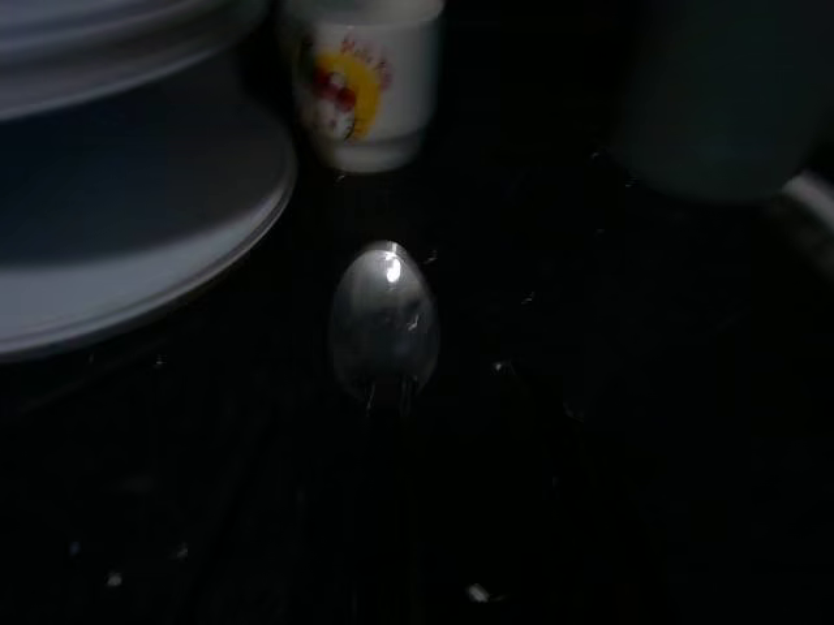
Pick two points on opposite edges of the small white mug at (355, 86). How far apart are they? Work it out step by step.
Real size ≈ 7.5 cm
Opposite edges: (293, 86), (435, 86)
Size in the image = 435 - 293 = 142 px
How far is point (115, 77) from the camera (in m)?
0.16
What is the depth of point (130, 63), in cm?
16.3
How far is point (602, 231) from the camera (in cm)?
28.2
